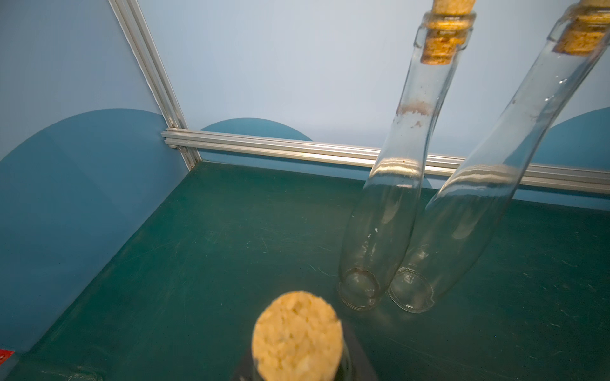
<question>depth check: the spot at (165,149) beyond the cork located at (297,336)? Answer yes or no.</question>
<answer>Yes.</answer>
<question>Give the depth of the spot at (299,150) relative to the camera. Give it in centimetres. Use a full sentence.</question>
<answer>The depth of the spot at (299,150) is 48.7 centimetres.</answer>
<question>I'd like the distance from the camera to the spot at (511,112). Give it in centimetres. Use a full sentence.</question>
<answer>The spot at (511,112) lies at roughly 15.2 centimetres from the camera.</answer>
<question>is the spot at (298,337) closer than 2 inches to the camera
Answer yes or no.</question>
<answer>No.</answer>
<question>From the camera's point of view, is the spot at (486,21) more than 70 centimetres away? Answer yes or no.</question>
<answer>No.</answer>
